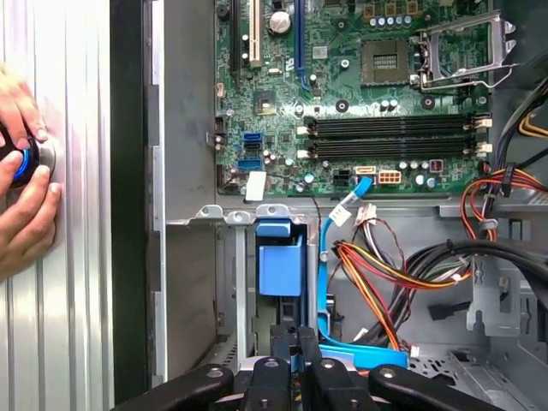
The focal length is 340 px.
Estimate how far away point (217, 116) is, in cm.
32.3
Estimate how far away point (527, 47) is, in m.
0.247
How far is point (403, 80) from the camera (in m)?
0.298
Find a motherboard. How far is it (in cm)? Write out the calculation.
Pixel: (330, 100)
Endpoints: (216, 98), (488, 98)
Span in the image = 488 - 216 = 272 px
Physical span ≈ 24.2 cm
Distance = focal length × physical span / span in the image = 340 × 24.2 / 272 = 30.2 cm
